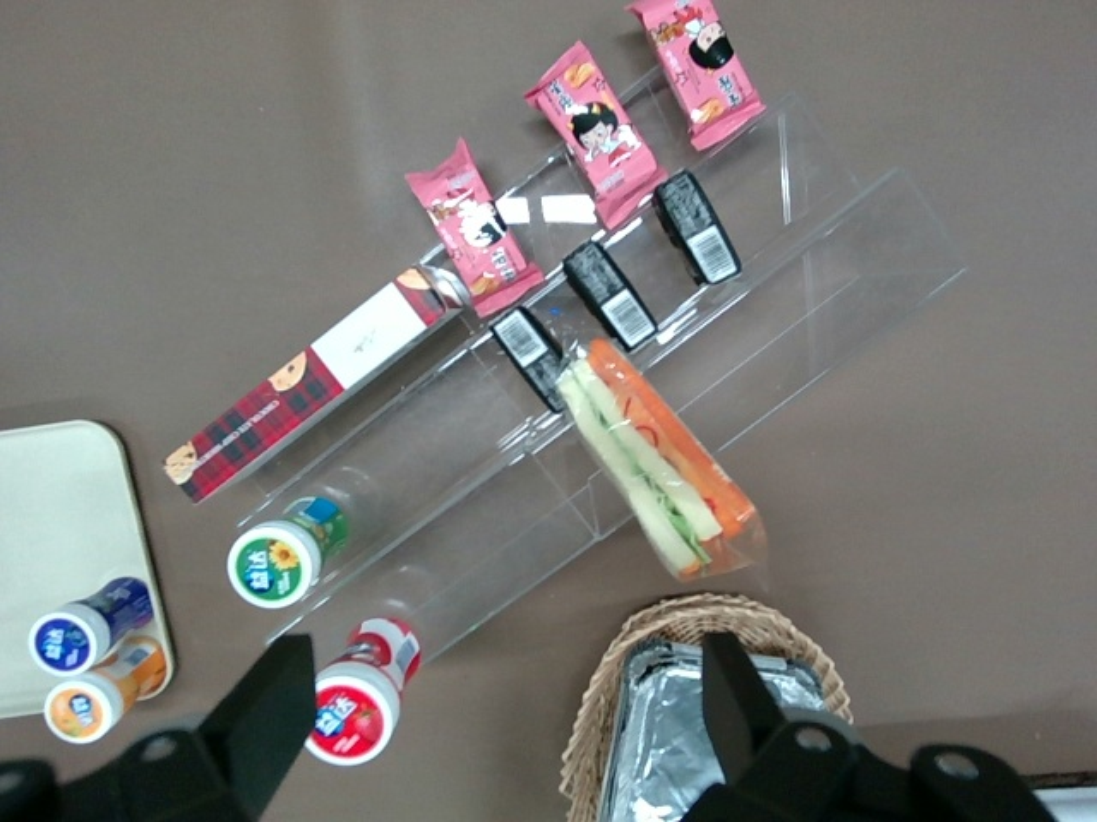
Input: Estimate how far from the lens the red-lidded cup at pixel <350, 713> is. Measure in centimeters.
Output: Maybe 36.6 centimeters.
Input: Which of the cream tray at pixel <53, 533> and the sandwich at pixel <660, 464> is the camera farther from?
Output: The cream tray is further away.
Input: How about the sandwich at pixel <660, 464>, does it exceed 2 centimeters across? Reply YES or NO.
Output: YES.
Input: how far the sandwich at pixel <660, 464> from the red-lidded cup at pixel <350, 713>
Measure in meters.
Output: That's roughly 0.221 meters.
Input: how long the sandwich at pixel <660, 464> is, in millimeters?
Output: Somewhere around 156 millimeters.
